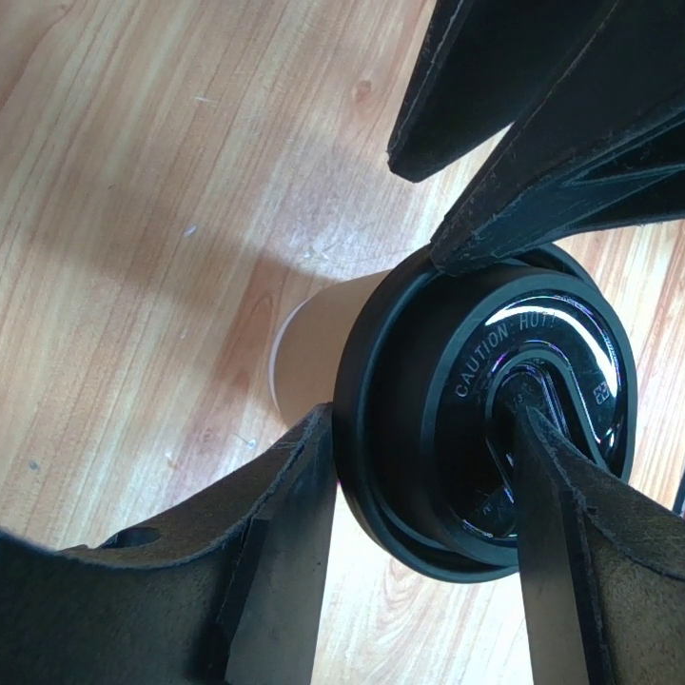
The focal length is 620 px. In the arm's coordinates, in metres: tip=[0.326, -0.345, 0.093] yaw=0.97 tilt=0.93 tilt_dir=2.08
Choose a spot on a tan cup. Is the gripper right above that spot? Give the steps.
Tan cup: at (307, 350)
Spot straight below the gripper: (425, 427)
Gap right in the picture ≈ -0.012 m
Gap up in the picture ≈ 0.016 m
Picture right, in the arm's axes = (cos(yaw), sin(yaw)) = (cos(0.97), sin(0.97)) = (0.565, 0.825)
Picture up, in the arm's axes = (-sin(yaw), cos(yaw)) = (-0.825, 0.565)
Move = gap right · picture right + gap up · picture up = -0.012 · (0.565, 0.825) + 0.016 · (-0.825, 0.565) = (-0.020, -0.001) m
Goal = tip + move = (0.326, -0.345) + (-0.020, -0.001) = (0.306, -0.346) m
Distance to move = √((-0.020)² + (-0.001)²) = 0.02002 m
Lined up (within 0.02 m)? 0.02002 ≥ 0.02, so no
